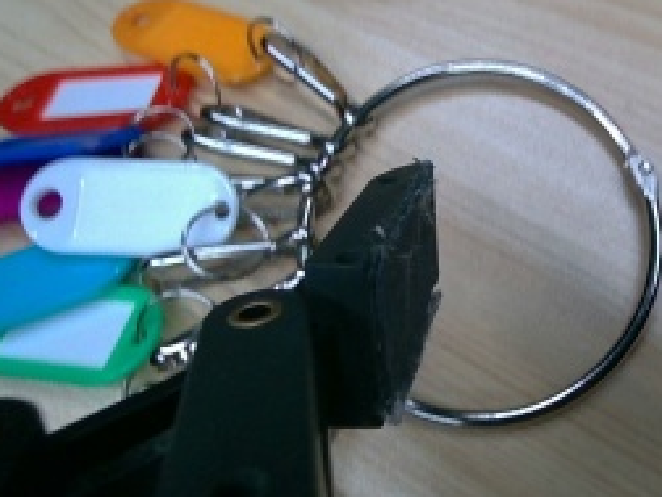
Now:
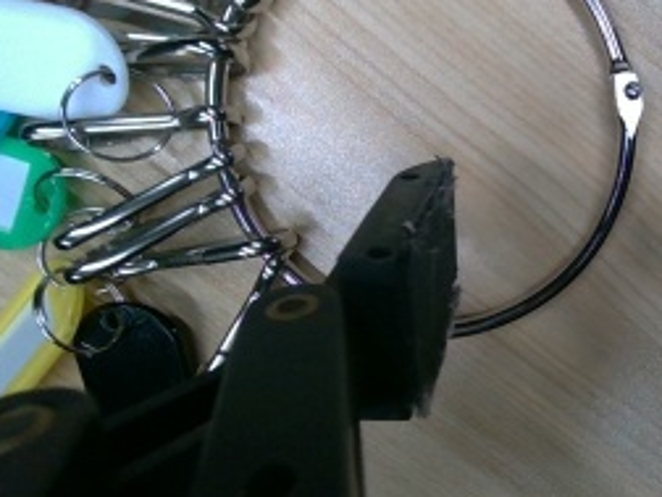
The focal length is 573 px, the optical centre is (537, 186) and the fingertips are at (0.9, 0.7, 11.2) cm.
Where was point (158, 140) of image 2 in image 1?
[256, 261]
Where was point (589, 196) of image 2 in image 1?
[630, 265]
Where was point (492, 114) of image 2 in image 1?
[535, 212]
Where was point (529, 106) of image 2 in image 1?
[564, 200]
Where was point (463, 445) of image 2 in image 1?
out of view
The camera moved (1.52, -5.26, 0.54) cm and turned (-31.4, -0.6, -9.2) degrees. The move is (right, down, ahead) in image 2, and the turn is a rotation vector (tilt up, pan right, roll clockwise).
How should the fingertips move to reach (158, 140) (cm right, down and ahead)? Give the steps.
Match in image 1: (256, 261)
Lens distortion: small
With the camera's turn undone = (256, 261) rotated by (31.4, 0.6, 9.2) degrees = (252, -120)
Disparity in y = -120 - 140 = -260 px
Pixels from centre = -120 - 186 = -306 px
Depth = (focal length * move down - pixels from centre * move ahead) / disparity = (573 * (-5.26) - (-306) * 0.54) / (-260) = (-3013.98 - (-165.24)) / (-260) = -2848.74 / (-260) = 11.0 cm
Right of the camera = (x - centre x) * depth / focal length = (158 - 537) * 11.0 / 573 = -7.3 cm
Down from the camera = (y - centre y) * depth / focal length = (140 - 186) * 11.0 / 573 = -0.9 cm
Offset = (right, down, depth) - fingertips = (-7.3, -0.9, 11.0) - (0.9, 0.7, 11.2) = (-8.2, -1.6, -0.2) cm
Would the fingertips close on that exact spot? no
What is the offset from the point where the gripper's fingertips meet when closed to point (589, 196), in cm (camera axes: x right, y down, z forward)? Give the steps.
Match in image 1: (630, 265)
Lens distortion: small
With the camera's turn undone = (630, 265) rotated by (31.4, 0.6, 9.2) degrees = (655, -46)
Disparity in y = -46 - 196 = -242 px
Pixels from centre = -46 - 186 = -232 px
Depth = (focal length * move down - pixels from centre * move ahead) / disparity = (573 * (-5.26) - (-232) * 0.54) / (-242) = (-3013.98 - (-125.28)) / (-242) = -2888.7 / (-242) = 11.9 cm
Right of the camera = (x - centre x) * depth / focal length = (589 - 537) * 11.9 / 573 = 1.1 cm
Down from the camera = (y - centre y) * depth / focal length = (196 - 186) * 11.9 / 573 = 0.2 cm
Offset = (right, down, depth) - fingertips = (1.1, 0.2, 11.9) - (0.9, 0.7, 11.2) = (0.2, -0.5, 0.7) cm
Would the fingertips close on that exact spot? maybe
